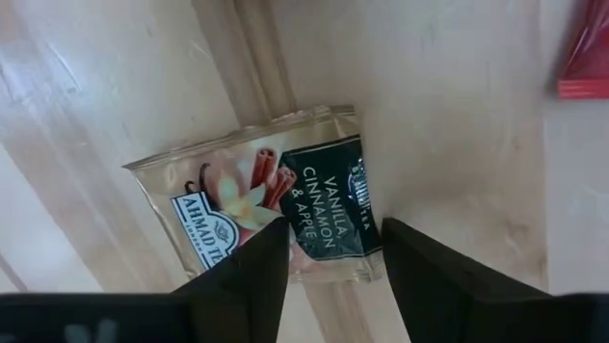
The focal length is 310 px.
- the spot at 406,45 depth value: 8.3 centimeters.
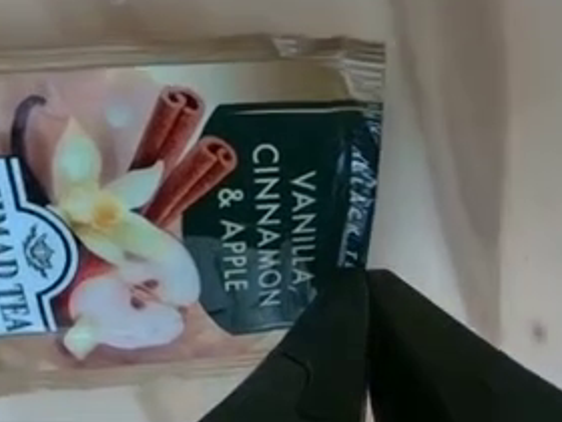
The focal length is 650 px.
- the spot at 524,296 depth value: 12.4 centimeters.
